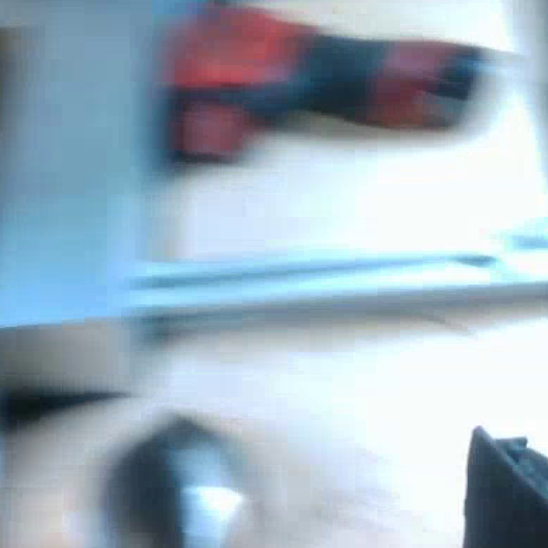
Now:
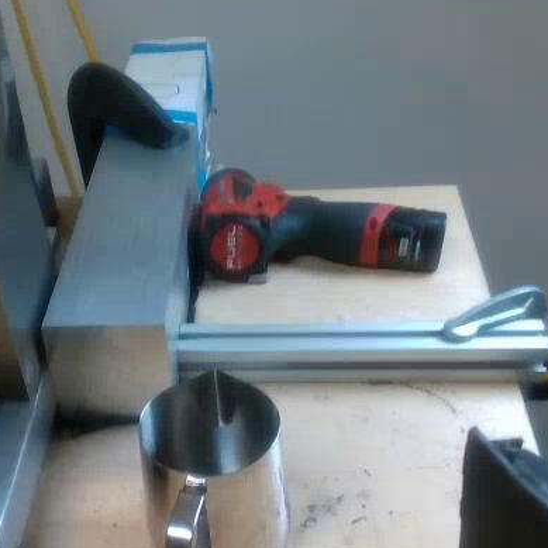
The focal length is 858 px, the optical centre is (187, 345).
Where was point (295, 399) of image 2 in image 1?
[287, 346]
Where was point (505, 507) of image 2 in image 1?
on the gripper
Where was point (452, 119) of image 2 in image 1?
out of view
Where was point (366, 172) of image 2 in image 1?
out of view
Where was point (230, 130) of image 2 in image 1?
out of view
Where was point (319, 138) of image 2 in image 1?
out of view
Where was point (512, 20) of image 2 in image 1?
out of view
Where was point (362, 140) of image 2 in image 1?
out of view
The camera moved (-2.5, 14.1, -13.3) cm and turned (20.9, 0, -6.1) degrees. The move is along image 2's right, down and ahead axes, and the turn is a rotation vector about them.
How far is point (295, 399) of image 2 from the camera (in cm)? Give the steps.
Match in image 1: (287, 346)
Lens distortion: small
With the camera's turn undone = (287, 346) rotated by (-20.9, 0, 6.1) degrees = (276, 685)
Parallax in y = 685 - 399 = 286 px
Pixels from centre = 685 - 345 = 340 px
Depth = (focal length * move down - pixels from centre * move ahead) / parallax = (858 * 14.1 - 340 * (-13.3)) / 286 = (12097.8 - (-4522)) / 286 = 16619.8 / 286 = 58.1 cm
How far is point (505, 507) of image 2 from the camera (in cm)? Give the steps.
Match in image 1: it moves with the camera, so can't triangulate
Estimated depth: about 10.1 cm
